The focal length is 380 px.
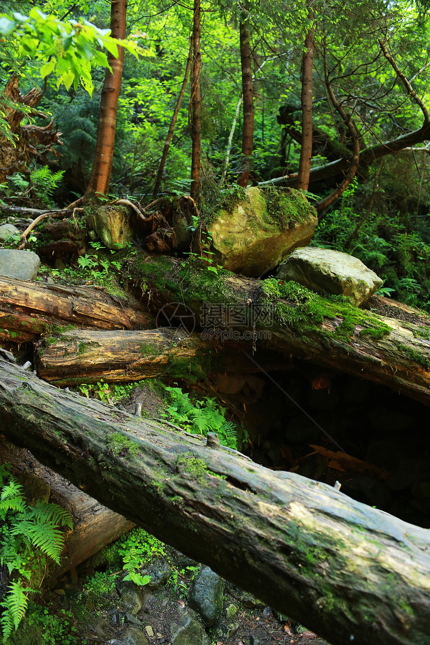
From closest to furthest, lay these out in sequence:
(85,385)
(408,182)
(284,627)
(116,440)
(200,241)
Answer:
(116,440), (284,627), (85,385), (200,241), (408,182)

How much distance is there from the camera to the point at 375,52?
892 cm

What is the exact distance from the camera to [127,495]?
2531mm

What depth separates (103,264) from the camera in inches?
249

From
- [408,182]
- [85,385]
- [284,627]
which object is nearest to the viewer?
[284,627]

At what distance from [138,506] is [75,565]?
1592mm

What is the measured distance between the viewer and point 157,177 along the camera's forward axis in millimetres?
8227

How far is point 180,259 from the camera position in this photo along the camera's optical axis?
6336mm

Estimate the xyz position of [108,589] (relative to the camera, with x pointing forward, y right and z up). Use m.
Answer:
(3.59, -0.99, -2.50)

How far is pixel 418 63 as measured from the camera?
7.64 m

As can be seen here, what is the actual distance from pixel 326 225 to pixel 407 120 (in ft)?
10.1

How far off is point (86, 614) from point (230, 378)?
384 centimetres

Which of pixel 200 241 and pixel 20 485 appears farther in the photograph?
pixel 200 241

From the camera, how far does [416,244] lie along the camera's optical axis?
8.79 metres

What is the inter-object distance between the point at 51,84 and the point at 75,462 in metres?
12.5

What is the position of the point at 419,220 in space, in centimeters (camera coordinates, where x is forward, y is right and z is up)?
(990, 526, 262)

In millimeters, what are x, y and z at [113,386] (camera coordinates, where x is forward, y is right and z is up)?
(5262, -1386, -879)

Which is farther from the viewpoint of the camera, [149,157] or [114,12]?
[149,157]

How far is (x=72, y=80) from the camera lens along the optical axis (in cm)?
253

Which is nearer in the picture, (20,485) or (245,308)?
(20,485)

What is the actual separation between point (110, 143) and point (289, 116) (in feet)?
18.7

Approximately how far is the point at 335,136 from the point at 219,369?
23.8ft

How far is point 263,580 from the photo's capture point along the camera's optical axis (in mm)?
1955
